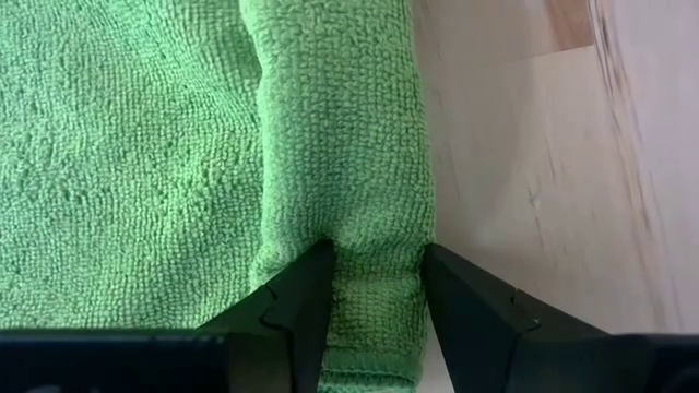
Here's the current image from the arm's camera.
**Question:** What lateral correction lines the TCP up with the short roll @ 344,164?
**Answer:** 12 millimeters left

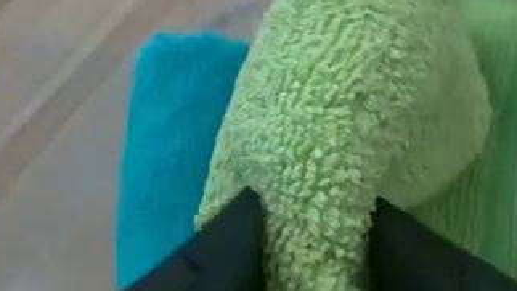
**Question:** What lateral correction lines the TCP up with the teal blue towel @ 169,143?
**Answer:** 35 millimeters left

